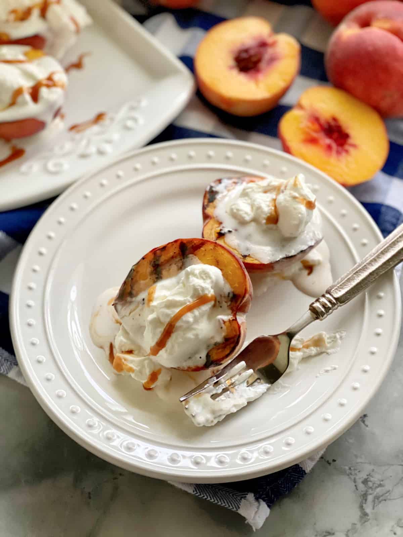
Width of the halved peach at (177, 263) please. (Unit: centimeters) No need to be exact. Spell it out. Seven centimetres.
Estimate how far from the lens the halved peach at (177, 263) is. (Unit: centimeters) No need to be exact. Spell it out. Forty-six centimetres.
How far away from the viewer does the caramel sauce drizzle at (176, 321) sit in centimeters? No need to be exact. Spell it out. Forty-four centimetres.
